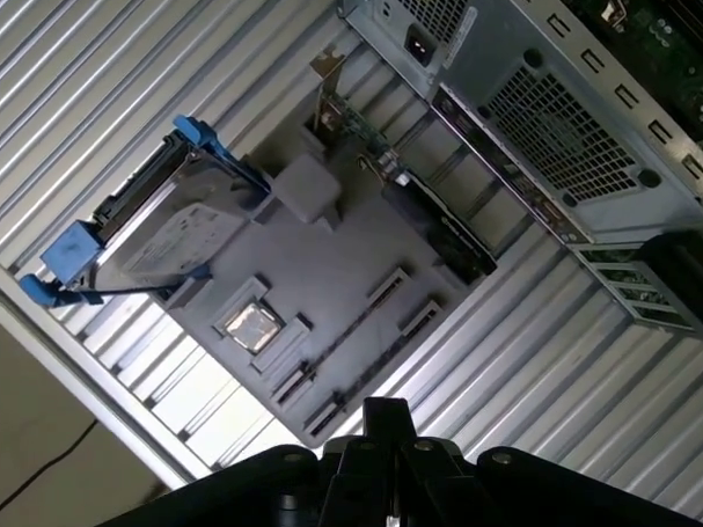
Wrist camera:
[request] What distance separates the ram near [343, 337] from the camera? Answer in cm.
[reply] About 36.9 centimetres
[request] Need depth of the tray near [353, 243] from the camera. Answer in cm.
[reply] About 36.8 centimetres
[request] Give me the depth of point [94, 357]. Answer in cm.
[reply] About 38.0 centimetres
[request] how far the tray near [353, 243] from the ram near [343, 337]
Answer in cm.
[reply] About 7.6 centimetres
